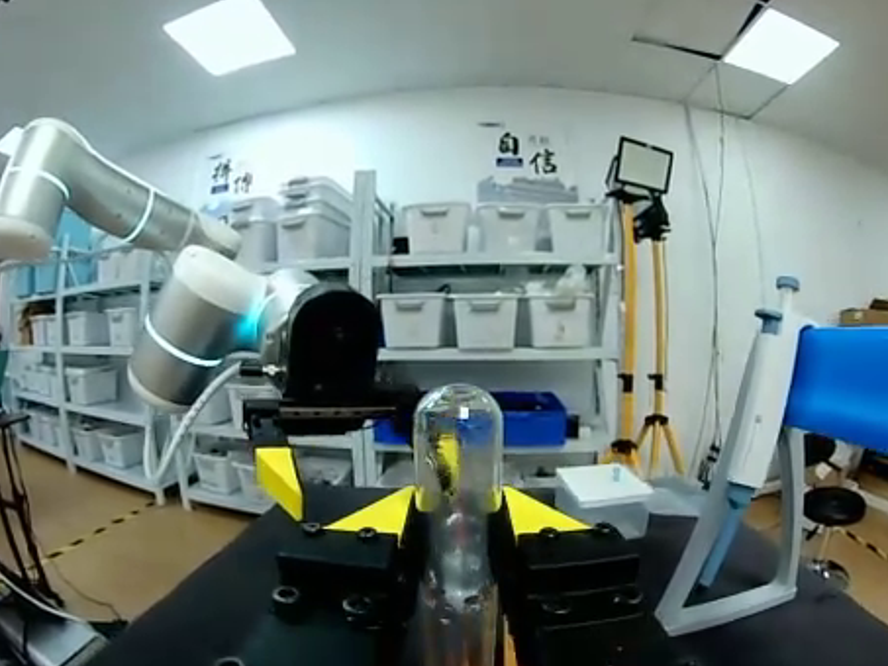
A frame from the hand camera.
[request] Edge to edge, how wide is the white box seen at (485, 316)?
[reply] 0.25m
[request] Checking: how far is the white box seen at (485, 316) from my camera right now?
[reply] 1.71m
